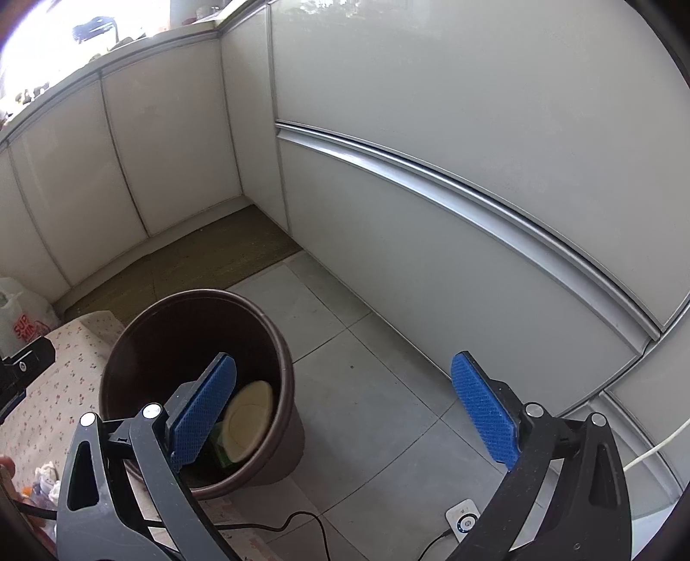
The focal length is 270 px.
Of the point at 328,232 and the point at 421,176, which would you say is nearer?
the point at 421,176

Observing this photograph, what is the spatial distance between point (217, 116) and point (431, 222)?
799mm

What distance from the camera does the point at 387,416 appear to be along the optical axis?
0.463 metres

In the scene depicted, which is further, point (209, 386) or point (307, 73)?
point (307, 73)

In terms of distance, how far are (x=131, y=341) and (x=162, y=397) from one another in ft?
0.354

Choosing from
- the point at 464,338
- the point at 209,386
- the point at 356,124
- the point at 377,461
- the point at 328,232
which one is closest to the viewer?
the point at 209,386

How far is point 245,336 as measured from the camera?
0.339 m

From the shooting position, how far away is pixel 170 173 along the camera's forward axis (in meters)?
0.690

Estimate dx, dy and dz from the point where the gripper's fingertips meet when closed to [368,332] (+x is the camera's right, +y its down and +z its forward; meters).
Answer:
(0.052, 0.079, 0.473)

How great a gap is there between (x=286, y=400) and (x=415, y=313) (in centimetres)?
27.4

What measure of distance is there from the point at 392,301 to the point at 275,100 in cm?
47.5

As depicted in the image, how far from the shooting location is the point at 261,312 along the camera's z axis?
28.4cm

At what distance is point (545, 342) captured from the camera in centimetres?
23.5

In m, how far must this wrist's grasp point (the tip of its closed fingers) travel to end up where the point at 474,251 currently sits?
0.218

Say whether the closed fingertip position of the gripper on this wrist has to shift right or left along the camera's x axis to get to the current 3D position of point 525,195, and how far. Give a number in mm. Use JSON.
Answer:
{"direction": "right", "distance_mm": 165}

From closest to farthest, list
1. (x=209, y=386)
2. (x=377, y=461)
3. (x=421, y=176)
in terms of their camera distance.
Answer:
(x=209, y=386) < (x=421, y=176) < (x=377, y=461)

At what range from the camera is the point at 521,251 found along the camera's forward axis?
0.729 ft

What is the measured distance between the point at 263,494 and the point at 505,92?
64.6cm

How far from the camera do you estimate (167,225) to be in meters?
0.790

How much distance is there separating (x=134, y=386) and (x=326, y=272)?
0.567m

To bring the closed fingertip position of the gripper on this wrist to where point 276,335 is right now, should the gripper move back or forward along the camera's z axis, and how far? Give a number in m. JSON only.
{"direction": "forward", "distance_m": 0.136}

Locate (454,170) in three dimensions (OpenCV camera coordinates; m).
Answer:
(0.115, -0.118, 0.248)

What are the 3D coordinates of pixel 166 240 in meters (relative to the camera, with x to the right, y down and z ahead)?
(-0.669, -0.154, 0.826)

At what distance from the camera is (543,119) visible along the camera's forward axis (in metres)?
0.143

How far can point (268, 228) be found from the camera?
895mm

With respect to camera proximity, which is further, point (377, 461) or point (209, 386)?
point (377, 461)

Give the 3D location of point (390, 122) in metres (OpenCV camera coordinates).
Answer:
(0.055, -0.194, 0.279)
